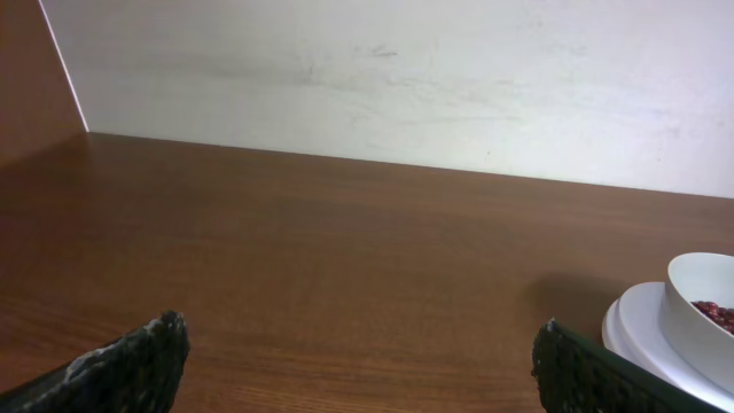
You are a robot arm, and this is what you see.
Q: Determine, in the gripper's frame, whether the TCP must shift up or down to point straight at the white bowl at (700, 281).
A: down
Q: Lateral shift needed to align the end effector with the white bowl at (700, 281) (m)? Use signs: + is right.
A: 0.271
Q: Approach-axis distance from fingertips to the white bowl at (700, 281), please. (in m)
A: 0.173
